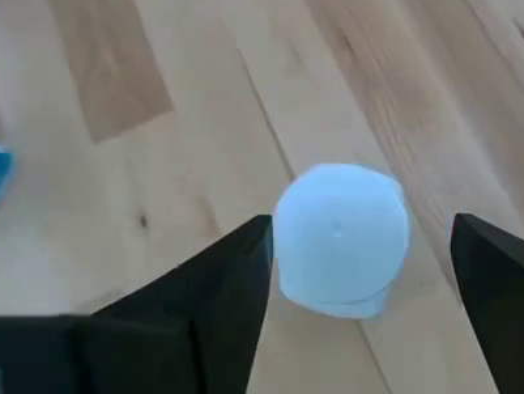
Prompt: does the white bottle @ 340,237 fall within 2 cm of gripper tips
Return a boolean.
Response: True

